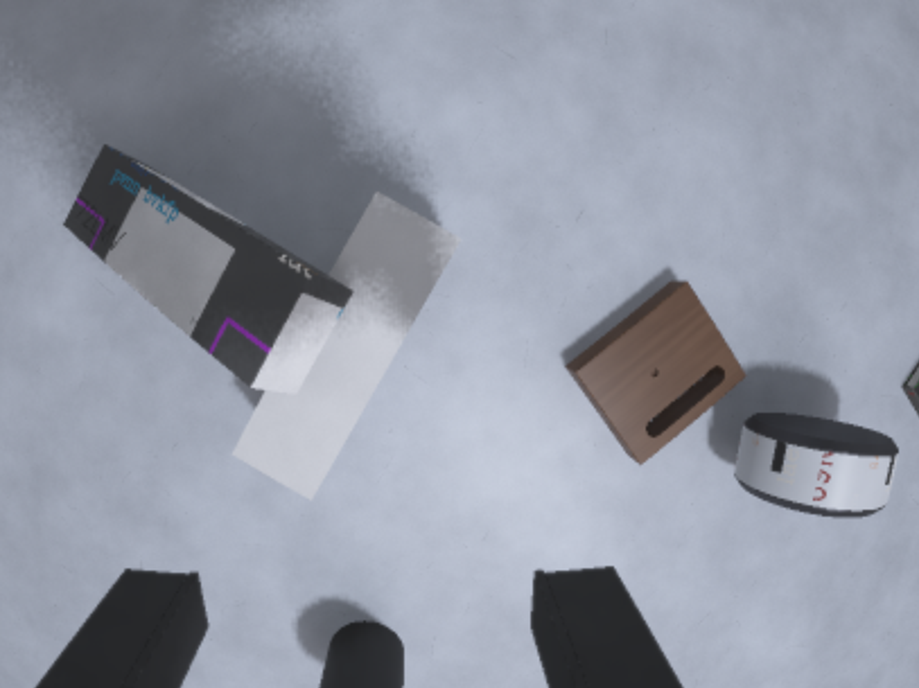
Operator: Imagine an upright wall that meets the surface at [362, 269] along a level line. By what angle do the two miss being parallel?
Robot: 90°
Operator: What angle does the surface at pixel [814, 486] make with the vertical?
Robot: 54°
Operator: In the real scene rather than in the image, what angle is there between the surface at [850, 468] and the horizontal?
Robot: 15°
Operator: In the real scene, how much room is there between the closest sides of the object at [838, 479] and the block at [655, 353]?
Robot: 2 centimeters
